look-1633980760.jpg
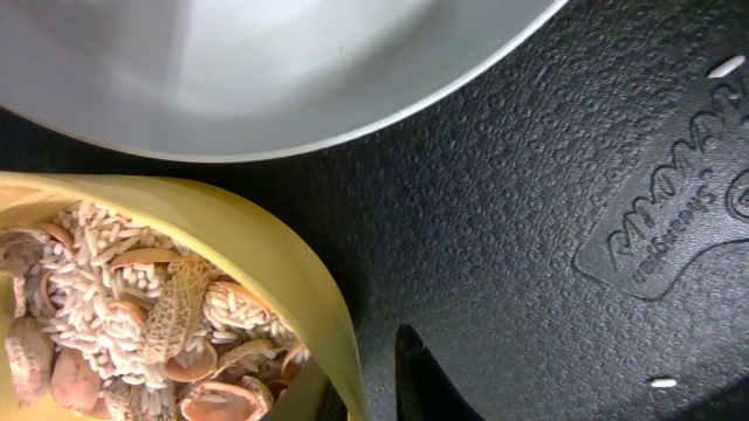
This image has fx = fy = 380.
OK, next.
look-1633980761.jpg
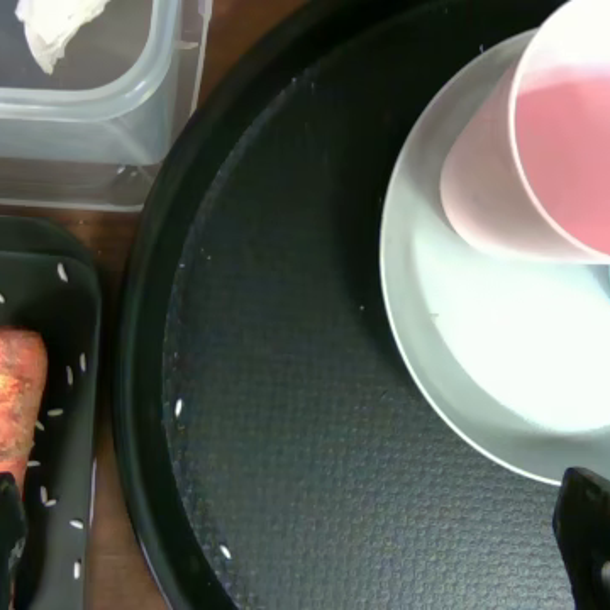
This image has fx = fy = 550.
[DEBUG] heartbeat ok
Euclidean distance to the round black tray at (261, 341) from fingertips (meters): 0.135
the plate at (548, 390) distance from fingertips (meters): 0.181
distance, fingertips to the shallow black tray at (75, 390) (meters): 0.152
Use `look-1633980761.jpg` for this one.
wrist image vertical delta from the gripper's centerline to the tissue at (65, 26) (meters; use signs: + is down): -0.076
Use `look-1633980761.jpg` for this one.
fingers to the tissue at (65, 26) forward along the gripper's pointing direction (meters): 0.159
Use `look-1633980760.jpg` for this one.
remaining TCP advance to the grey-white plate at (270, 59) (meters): 0.030
